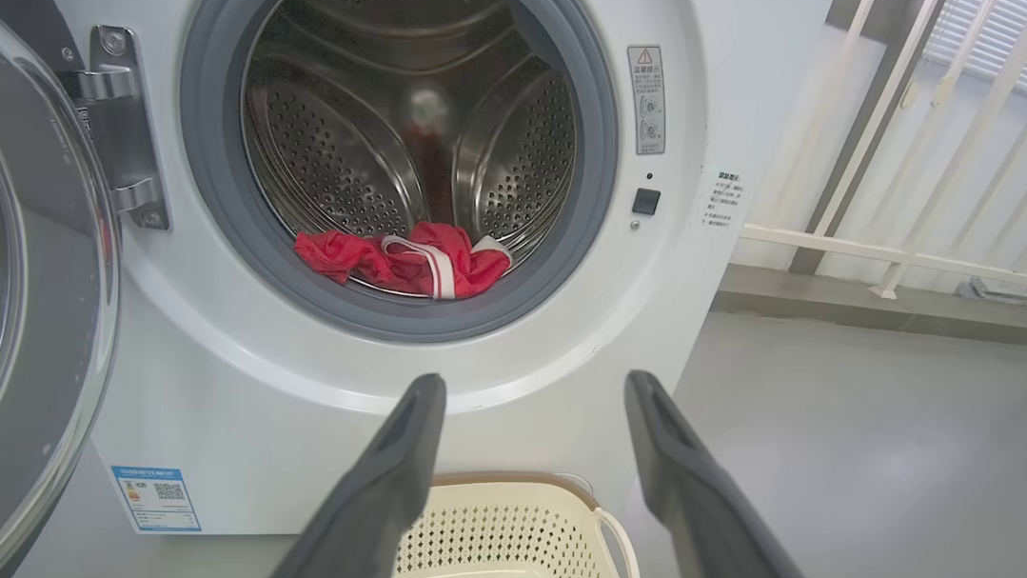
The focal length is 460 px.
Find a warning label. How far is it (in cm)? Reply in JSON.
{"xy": [644, 52], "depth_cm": 36.0}
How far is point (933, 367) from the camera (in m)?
1.415
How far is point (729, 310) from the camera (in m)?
1.503
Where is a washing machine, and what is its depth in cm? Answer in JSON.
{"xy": [205, 117], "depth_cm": 33.5}
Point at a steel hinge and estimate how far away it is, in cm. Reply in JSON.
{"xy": [103, 89], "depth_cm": 28.8}
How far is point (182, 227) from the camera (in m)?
0.375
